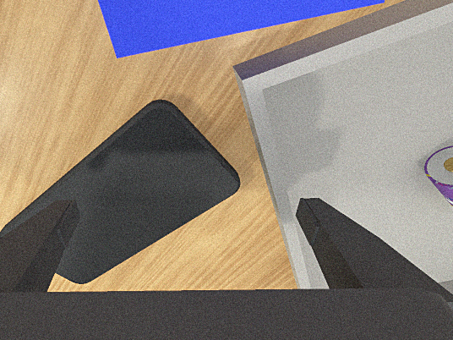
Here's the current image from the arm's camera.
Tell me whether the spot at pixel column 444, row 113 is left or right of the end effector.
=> right
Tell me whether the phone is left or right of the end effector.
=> left
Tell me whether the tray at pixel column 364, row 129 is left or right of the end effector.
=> right
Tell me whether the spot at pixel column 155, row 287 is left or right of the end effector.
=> left
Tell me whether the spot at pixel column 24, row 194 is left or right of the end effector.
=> left
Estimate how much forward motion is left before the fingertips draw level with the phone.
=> 2.0 centimetres
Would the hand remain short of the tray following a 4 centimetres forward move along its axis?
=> no
